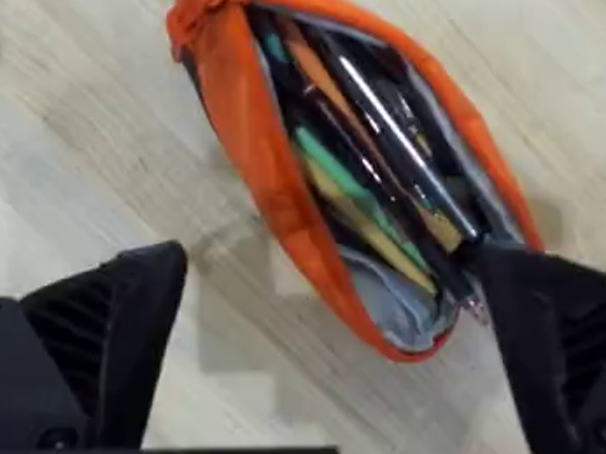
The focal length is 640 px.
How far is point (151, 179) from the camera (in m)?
0.357
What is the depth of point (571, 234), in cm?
36.9
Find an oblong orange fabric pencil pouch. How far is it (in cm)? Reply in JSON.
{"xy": [349, 127], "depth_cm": 32.1}
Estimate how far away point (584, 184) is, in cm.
36.9
